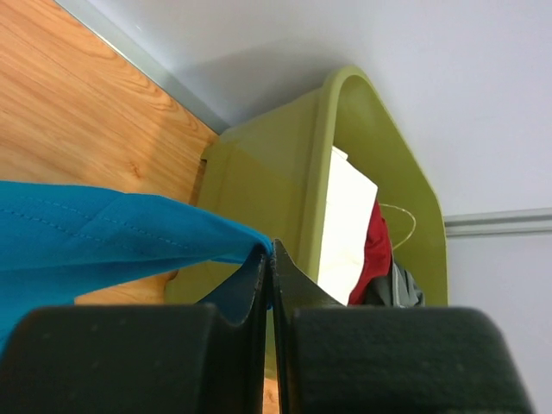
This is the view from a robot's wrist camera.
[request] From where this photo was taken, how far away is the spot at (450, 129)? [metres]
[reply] 0.361 m
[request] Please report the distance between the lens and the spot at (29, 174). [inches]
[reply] 9.0 in
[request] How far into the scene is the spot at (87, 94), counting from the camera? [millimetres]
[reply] 266 mm
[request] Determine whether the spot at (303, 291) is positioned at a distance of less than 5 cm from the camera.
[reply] no
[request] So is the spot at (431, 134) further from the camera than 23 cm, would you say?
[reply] yes
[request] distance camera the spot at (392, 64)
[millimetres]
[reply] 296 mm
